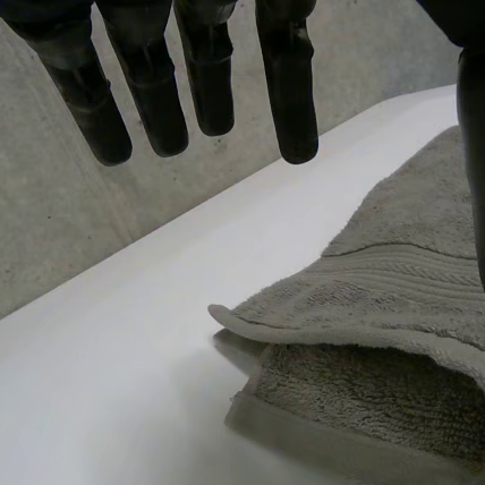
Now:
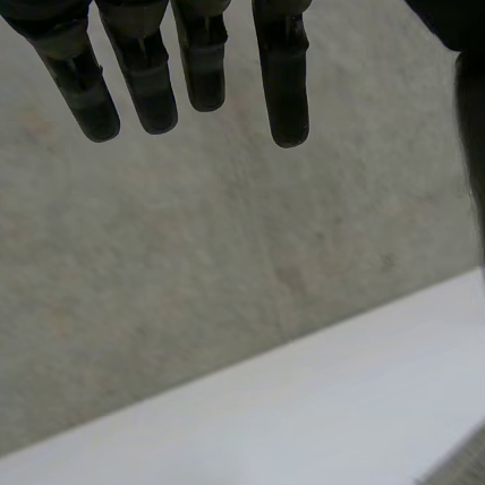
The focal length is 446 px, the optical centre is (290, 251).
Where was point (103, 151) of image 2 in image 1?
out of view
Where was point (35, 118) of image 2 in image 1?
out of view
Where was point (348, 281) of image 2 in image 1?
[182, 169]
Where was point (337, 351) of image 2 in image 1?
[181, 235]
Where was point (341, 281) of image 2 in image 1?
[175, 170]
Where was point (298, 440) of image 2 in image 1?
[148, 312]
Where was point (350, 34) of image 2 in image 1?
out of view
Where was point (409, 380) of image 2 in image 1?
[254, 235]
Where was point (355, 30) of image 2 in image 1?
out of view
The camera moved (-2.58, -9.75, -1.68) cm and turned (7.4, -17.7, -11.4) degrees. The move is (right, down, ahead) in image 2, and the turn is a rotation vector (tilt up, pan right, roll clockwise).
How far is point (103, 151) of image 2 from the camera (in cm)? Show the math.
Match in image 1: out of view, so can't triangulate
Depth by eye ≈ 60.6 cm
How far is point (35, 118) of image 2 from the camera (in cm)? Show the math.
Match in image 1: out of view, so can't triangulate
Depth by eye ≈ 57.3 cm
